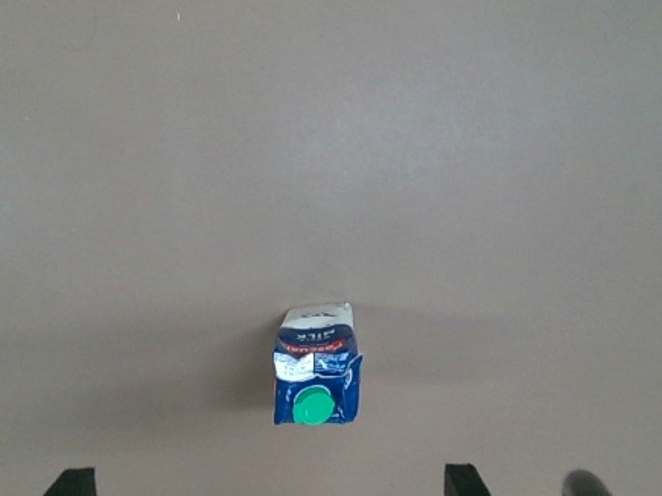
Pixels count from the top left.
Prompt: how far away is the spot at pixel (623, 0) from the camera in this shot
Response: Roughly 65.5 centimeters.

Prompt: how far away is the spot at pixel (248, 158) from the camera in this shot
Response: Roughly 65.3 centimeters.

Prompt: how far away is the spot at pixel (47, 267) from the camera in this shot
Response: Roughly 65.3 centimeters.

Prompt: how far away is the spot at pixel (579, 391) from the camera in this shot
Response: Roughly 68.6 centimeters.

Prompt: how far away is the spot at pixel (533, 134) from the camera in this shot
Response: Roughly 66.2 centimeters.

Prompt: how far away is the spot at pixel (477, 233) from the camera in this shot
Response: Roughly 66.8 centimeters.

